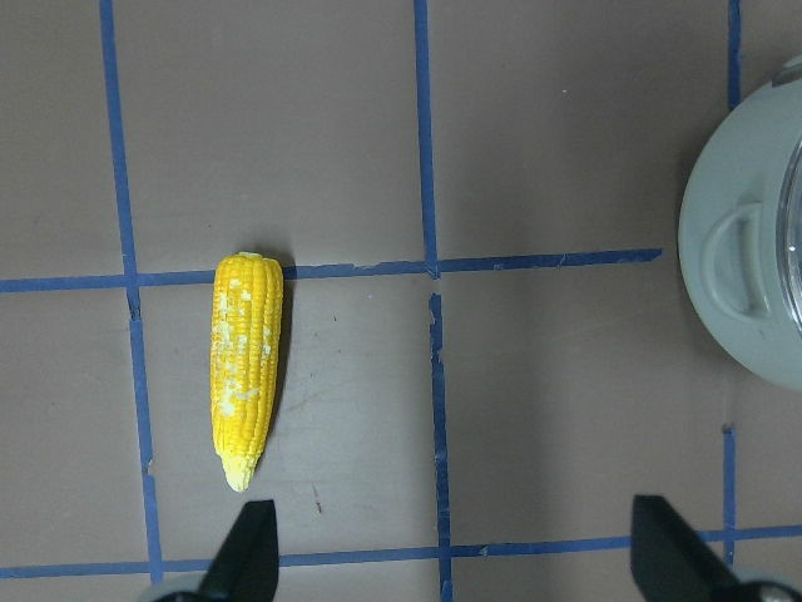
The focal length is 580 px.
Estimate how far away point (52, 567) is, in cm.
47.8
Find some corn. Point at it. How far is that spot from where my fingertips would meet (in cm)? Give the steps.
Where the fingertips would meet: at (449, 511), depth ~ 16.0 cm
Corn: at (248, 282), depth ~ 41.4 cm
Forward = object depth - fingertip depth = 41.4 - 16.0 = 25.4 cm
Right of the fingertips ~ -12.3 cm
Down from the fingertips ~ -7.2 cm
Total distance = sqrt(forward**2 + right**2 + down**2) = sqrt(25.4**2 + (-12.3)**2 + (-7.2)**2) = 29.1 cm
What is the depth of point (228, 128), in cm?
44.9
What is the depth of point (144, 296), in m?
0.460
